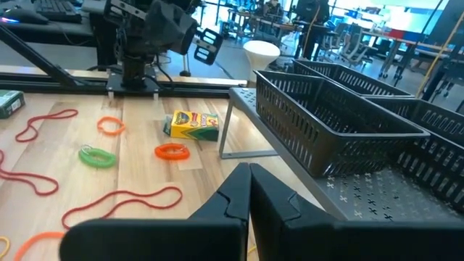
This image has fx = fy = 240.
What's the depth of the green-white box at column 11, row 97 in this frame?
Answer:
It's roughly 0.447 m from the lens.
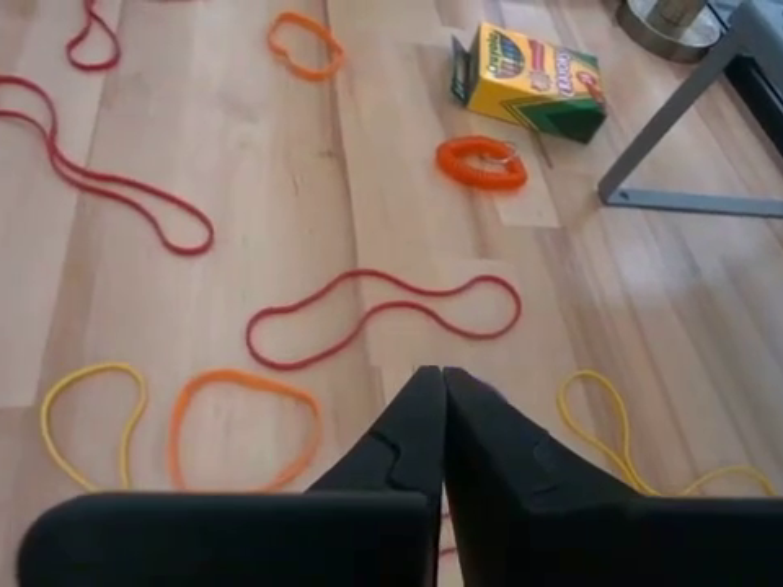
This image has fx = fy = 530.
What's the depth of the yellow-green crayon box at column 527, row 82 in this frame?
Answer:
It's roughly 0.366 m from the lens.
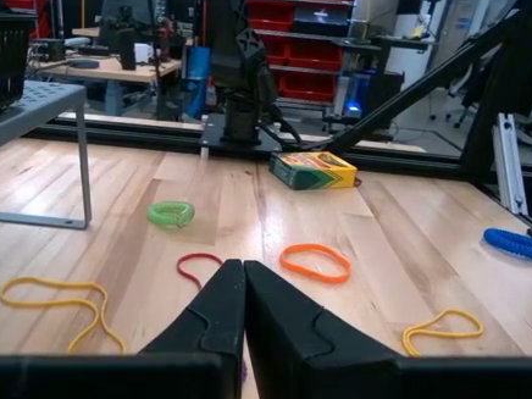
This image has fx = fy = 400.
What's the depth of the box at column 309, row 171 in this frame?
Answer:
It's roughly 0.520 m from the lens.
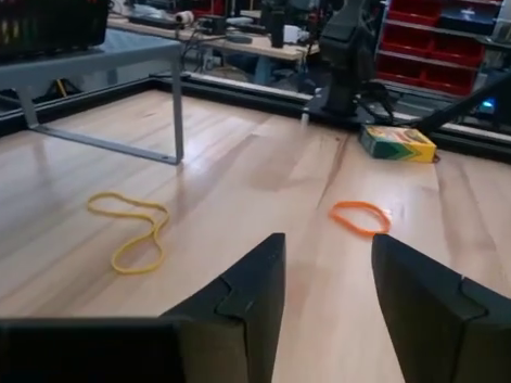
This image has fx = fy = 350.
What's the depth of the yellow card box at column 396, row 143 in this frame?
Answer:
It's roughly 0.511 m from the lens.
